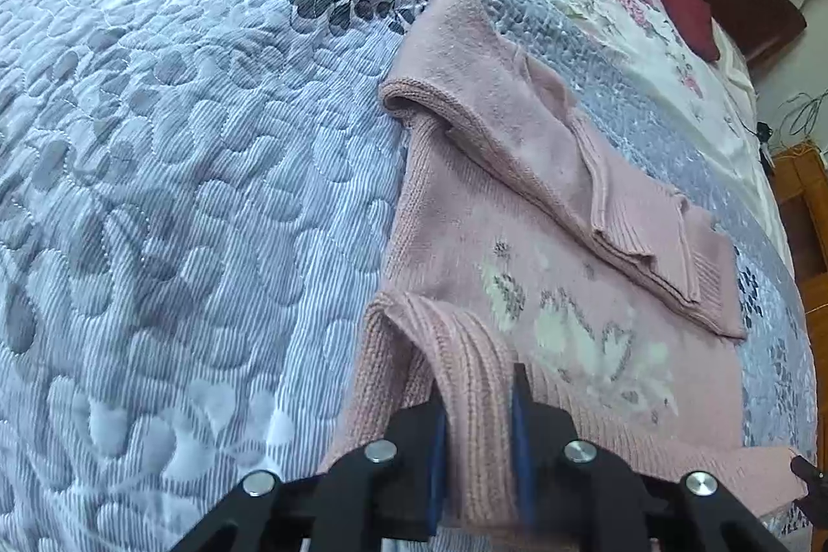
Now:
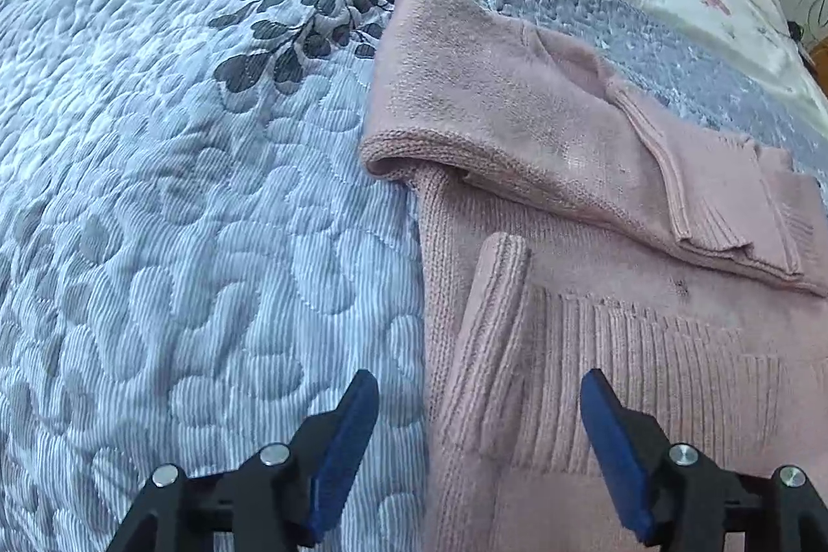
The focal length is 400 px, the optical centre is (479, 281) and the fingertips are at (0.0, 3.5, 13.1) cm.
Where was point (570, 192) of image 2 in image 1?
[518, 166]
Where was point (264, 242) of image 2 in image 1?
[298, 121]
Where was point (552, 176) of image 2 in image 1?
[508, 150]
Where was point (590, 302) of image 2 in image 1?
[516, 250]
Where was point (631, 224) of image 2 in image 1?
[558, 205]
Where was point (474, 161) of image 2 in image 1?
[459, 119]
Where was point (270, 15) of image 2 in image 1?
out of view
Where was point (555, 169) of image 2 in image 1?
[511, 148]
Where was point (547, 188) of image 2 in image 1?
[503, 156]
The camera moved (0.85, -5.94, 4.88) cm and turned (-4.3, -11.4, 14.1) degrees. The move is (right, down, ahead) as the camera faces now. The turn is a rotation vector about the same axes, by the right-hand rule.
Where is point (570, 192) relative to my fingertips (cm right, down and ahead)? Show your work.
Same point in image 1: (518, 166)
Lens distortion: small
Without the rotation = (518, 166) rotated by (4.3, 11.4, -14.1) degrees = (567, 112)
Shift in y = 112 - 192 = -80 px
Pixels from centre = 112 - 281 = -169 px
Depth = (focal length × move down - pixels from centre × move ahead) / shift = (400 × (-5.94) - (-169) × 4.88) / (-80) = (-2376 - (-824.72)) / (-80) = -1551.28 / (-80) = 19.4 cm
Right of the camera ≈ 4.6 cm
Down from the camera ≈ -4.5 cm
From the fingertips = (right, down, depth) - fingertips = (4.6, -4.5, 19.4) - (0.0, 3.5, 13.1) = (4.6, -8.0, 6.3) cm
Between the fingers? no
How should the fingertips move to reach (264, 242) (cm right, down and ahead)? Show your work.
Same point in image 1: (298, 121)
Lens distortion: too large to triangulate
Depth ≈ 13.8 cm
Right of the camera ≈ -8.3 cm
Down from the camera ≈ -1.5 cm
From the fingertips = (right, down, depth) - fingertips = (-8.3, -1.5, 13.8) - (0.0, 3.5, 13.1) = (-8.3, -5.0, 0.7) cm
Between the fingers? no
